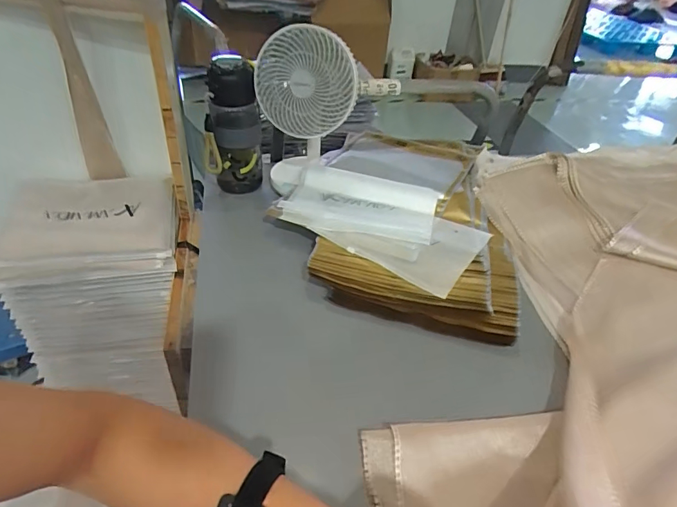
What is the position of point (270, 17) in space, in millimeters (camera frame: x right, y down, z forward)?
(-347, -1209, 2252)

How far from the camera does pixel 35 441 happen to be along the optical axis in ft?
0.906

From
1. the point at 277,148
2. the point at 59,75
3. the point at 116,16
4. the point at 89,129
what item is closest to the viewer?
the point at 116,16

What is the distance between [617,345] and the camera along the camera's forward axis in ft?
1.743

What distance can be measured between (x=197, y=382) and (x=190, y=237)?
9.84 inches

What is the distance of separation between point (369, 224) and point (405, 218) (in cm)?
6.2

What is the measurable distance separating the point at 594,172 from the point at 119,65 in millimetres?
803

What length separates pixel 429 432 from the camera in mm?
449

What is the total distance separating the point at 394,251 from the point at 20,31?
546 millimetres

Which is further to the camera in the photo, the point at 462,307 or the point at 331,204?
the point at 331,204

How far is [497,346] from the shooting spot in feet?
1.804

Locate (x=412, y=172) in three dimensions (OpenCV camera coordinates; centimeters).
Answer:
(13.4, -14.6, 79.4)

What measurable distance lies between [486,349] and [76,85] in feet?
2.088

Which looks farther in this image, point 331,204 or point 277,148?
point 277,148

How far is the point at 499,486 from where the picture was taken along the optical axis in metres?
0.421

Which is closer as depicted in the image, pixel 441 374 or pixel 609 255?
pixel 441 374

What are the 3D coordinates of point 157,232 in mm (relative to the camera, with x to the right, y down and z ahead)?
(-257, -30, 624)

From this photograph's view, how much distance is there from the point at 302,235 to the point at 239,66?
281 mm

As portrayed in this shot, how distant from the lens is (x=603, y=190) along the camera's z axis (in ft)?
2.591

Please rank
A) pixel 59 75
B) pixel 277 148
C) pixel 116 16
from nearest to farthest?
1. pixel 116 16
2. pixel 59 75
3. pixel 277 148

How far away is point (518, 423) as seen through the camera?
469mm

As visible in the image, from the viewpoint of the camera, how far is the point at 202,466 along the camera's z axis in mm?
324

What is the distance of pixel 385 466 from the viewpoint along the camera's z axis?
423mm
